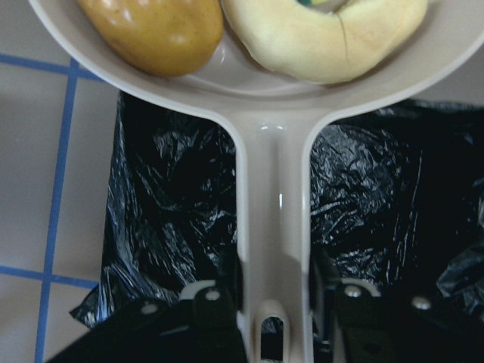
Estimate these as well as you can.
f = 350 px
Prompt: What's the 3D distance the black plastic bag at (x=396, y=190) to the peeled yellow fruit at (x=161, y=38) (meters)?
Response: Approximately 0.240 m.

